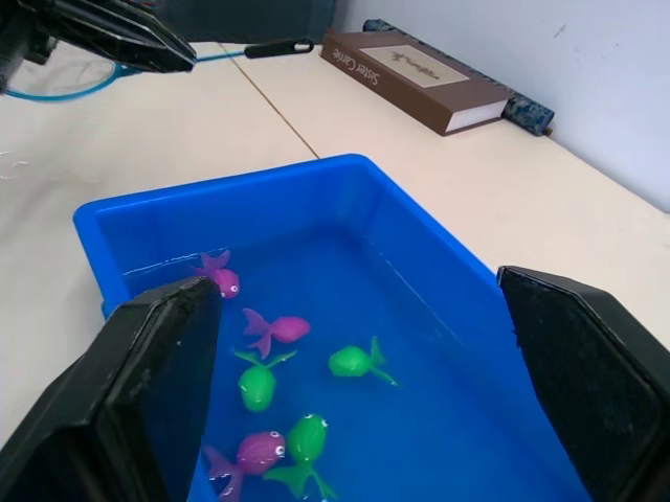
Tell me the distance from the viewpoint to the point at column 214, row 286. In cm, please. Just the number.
9
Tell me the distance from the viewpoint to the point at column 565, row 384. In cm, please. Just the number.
7
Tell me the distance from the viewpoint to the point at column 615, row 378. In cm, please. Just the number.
6
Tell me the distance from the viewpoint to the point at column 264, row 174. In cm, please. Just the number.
25
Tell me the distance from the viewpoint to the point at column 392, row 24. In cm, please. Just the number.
81
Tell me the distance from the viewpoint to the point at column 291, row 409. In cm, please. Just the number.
22
